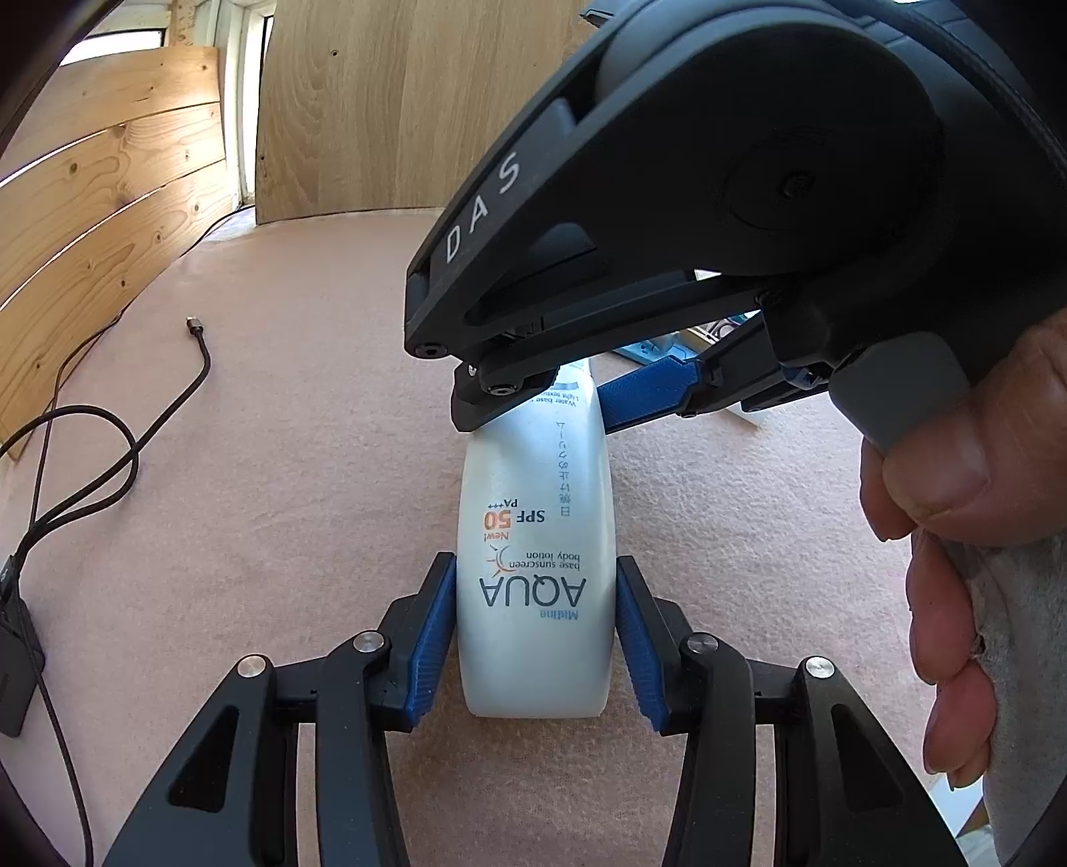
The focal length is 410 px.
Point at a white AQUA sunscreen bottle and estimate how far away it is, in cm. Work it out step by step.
Location: (535, 561)
Edges: (458, 539), (615, 539)
Apparent span = 615 - 458 = 157 px
True span ~ 4.3 cm
Depth = focal length * true span / apparent span = 410 * 4.3 / 157 = 11.2 cm
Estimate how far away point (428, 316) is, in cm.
6.3
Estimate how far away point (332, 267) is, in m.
0.264
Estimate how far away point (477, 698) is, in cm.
9.1
